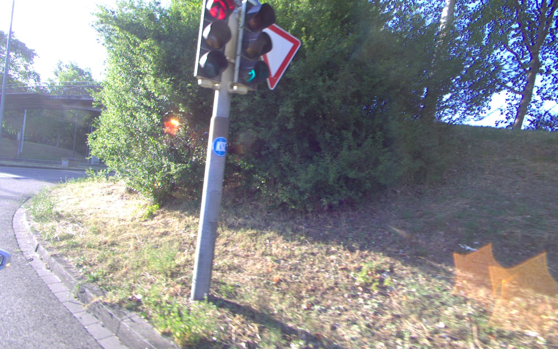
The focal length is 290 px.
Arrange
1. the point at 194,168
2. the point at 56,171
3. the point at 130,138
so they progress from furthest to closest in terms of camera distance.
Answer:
the point at 56,171 → the point at 130,138 → the point at 194,168

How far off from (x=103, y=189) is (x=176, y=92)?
7465mm

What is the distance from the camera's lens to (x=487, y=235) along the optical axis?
13.8ft

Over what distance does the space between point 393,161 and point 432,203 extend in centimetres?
109

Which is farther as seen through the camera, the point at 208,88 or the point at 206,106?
the point at 206,106

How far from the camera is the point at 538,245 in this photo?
3.88m

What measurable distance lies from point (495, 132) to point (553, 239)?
7.21 metres

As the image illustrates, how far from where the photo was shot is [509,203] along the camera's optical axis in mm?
5335

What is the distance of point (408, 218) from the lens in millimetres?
4872

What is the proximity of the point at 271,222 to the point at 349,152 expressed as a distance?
77.1 inches

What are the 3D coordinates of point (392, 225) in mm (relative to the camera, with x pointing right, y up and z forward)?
(1874, -690, 4781)

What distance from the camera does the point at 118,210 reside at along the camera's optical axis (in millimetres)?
6980

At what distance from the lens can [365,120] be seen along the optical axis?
598 centimetres

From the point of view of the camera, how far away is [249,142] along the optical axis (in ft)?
21.5

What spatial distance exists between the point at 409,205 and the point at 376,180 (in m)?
0.92

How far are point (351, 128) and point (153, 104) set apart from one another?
4145mm

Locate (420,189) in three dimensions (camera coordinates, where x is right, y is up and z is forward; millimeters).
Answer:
(3038, -142, 6233)

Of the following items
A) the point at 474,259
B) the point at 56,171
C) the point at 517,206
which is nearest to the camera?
the point at 474,259

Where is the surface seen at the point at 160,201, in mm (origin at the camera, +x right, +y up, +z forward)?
(-3025, -455, 7225)

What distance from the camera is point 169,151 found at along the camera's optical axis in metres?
6.49

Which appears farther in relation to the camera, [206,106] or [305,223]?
[206,106]

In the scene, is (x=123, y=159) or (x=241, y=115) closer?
(x=241, y=115)

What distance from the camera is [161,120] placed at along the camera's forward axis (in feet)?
22.1
